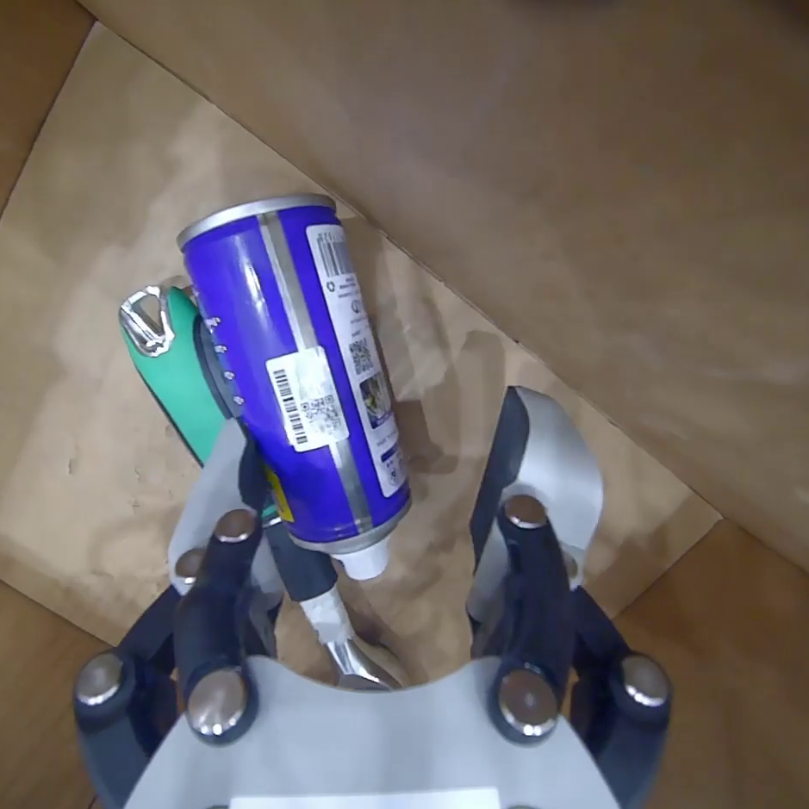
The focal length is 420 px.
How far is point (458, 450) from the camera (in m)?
0.163
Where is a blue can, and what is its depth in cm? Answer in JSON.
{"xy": [269, 267], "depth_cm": 10.3}
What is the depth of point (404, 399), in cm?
15.8
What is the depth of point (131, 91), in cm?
13.0
